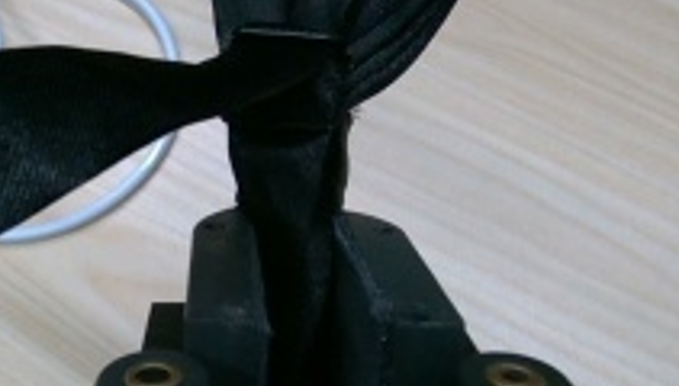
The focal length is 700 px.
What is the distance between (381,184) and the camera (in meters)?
0.282

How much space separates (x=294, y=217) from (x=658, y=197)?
23.7cm

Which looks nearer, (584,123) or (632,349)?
(632,349)

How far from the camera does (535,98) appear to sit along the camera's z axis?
0.307m

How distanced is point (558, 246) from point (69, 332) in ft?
0.608

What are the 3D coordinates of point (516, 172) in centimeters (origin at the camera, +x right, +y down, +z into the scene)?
(6.8, -0.8, 29.1)

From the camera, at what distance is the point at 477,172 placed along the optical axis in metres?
0.289

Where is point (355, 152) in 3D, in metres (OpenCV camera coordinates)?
(0.005, -0.016, 0.287)

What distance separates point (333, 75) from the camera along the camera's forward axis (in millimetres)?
91

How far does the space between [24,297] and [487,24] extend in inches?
8.86

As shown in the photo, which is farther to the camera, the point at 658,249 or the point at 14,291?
the point at 658,249

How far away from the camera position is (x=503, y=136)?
0.974ft

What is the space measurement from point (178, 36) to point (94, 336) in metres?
0.136

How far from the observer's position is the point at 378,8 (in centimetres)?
9.2

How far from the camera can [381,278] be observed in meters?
0.083

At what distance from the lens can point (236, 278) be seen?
81 millimetres

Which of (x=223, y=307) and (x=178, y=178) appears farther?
(x=178, y=178)
